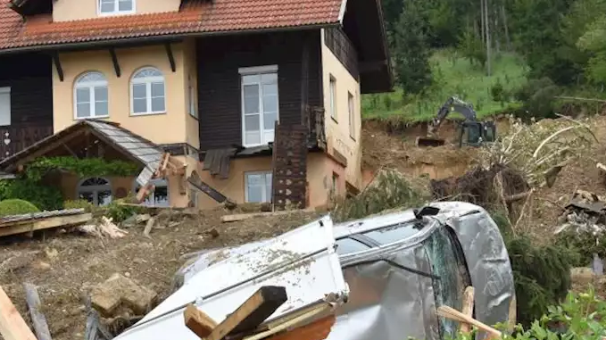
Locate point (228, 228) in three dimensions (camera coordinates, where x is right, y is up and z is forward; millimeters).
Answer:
(-1078, -845, 17551)

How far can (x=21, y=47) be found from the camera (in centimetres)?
2598

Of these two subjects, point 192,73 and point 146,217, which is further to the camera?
point 192,73

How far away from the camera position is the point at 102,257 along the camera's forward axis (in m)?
14.9

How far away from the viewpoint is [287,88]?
26388mm

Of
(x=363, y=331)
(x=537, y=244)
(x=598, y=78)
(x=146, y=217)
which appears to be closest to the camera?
(x=363, y=331)

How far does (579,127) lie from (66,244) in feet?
37.2

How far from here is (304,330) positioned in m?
7.66

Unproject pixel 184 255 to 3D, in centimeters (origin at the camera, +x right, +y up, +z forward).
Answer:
(-149, -107, 1510)

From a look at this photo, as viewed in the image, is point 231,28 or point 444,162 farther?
point 444,162

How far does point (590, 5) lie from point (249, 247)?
41.0m

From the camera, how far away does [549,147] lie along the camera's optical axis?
2273cm

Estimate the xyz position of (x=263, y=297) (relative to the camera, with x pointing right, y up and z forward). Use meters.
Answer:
(-0.20, -0.64, 6.05)

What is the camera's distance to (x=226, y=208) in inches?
860

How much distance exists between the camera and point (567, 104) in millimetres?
40751

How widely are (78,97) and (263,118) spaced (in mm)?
4101

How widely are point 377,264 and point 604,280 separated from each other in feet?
17.1

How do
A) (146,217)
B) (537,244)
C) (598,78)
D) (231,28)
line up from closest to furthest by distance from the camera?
(537,244) → (146,217) → (231,28) → (598,78)

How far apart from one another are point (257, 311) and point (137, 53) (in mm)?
20521

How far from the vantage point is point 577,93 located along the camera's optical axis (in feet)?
143

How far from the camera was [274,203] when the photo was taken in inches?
909

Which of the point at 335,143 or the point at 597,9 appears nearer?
the point at 335,143

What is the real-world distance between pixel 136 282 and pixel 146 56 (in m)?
13.4
